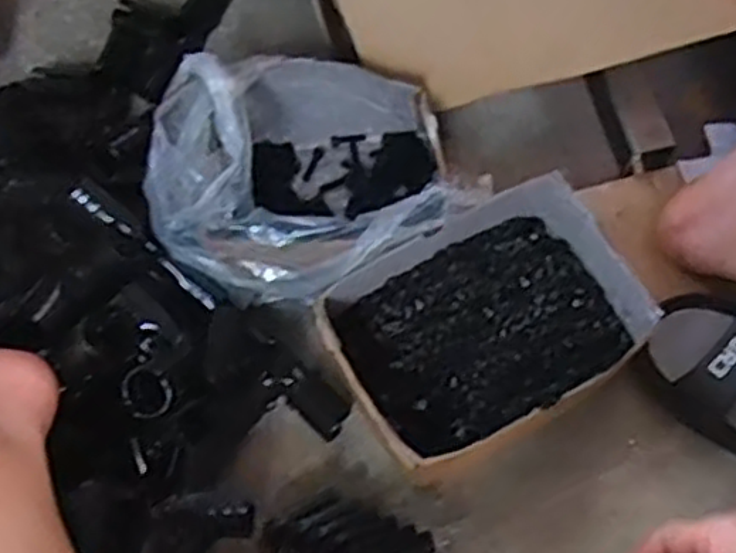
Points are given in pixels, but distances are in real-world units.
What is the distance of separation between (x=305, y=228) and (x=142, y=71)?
1.011ft

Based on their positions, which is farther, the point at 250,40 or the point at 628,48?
the point at 250,40

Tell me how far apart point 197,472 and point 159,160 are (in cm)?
22.3

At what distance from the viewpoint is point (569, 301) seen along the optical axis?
0.649m

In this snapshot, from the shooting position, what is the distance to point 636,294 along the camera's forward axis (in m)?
0.604

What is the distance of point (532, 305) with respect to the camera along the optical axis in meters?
0.653

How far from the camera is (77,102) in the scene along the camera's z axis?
0.757 meters

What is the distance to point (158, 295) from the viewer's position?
616 mm

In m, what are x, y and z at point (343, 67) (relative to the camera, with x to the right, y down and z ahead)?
(-0.019, -0.169, 0.690)

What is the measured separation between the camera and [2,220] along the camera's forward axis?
0.604 m

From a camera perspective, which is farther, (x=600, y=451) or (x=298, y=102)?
(x=298, y=102)

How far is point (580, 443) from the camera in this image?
2.148ft

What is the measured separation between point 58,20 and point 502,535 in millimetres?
624

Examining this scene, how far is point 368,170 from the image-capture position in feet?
2.420

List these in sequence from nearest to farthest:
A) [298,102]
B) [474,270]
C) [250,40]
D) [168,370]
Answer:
1. [168,370]
2. [474,270]
3. [298,102]
4. [250,40]

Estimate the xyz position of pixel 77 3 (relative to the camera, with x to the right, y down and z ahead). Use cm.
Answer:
(-28.2, -26.5, 83.6)

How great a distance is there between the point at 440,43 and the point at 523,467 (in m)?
0.349

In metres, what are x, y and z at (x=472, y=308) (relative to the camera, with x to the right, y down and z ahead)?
(0.080, 0.024, 0.649)

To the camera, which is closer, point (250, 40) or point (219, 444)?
point (219, 444)

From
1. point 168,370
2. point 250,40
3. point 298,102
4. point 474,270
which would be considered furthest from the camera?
point 250,40

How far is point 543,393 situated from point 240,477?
233 millimetres

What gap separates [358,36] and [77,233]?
27.3 centimetres

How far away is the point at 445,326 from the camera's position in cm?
64.2
